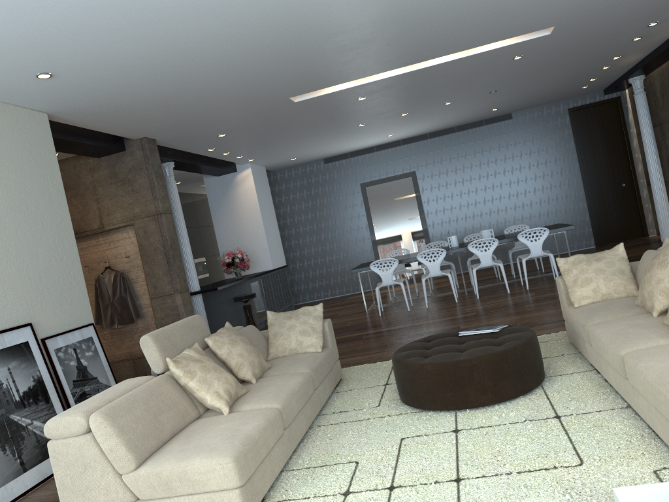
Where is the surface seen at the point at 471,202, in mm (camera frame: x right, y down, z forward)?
(2832, -994, 11989)

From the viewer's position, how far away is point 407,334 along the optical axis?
676 centimetres

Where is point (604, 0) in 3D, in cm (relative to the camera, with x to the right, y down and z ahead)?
(263, -244, 564)

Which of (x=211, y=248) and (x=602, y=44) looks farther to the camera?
(x=211, y=248)

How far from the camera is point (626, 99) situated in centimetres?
1128

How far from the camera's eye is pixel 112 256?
748 centimetres

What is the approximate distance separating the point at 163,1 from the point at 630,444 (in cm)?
368

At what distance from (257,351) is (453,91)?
5577 mm

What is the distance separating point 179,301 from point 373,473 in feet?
15.4

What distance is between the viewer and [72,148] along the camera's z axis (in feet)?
21.4

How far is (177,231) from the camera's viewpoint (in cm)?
864

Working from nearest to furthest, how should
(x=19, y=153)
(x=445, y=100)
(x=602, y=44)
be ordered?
1. (x=19, y=153)
2. (x=602, y=44)
3. (x=445, y=100)

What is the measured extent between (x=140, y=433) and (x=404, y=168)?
9.90m

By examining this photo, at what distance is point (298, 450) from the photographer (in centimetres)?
369

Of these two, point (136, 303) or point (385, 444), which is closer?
point (385, 444)

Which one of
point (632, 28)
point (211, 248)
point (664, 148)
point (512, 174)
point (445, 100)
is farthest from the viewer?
point (211, 248)

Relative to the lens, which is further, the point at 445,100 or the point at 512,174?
the point at 512,174

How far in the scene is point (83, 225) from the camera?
7413 mm

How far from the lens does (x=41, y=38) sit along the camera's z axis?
386 centimetres

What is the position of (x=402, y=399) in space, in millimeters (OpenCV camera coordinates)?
(482, 1056, 4133)

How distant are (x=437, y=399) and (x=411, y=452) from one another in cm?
61

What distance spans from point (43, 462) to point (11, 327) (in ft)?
3.46

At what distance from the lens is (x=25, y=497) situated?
13.0 ft
